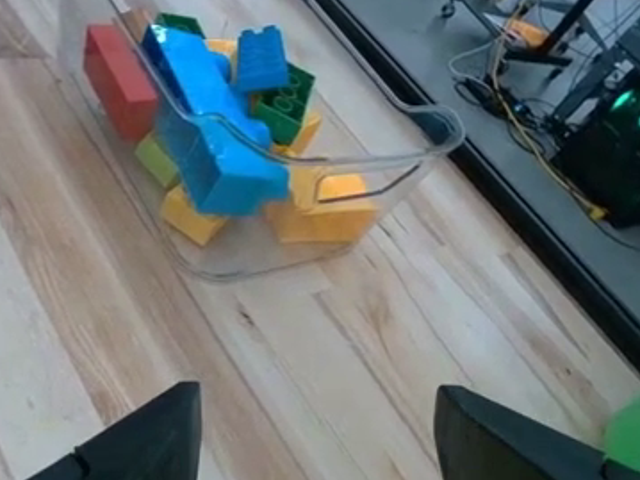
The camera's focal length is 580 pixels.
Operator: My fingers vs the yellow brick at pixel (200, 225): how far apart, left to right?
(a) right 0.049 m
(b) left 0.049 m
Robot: b
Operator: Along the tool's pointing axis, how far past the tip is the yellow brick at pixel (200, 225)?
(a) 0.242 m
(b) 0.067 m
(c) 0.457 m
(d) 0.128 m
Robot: a
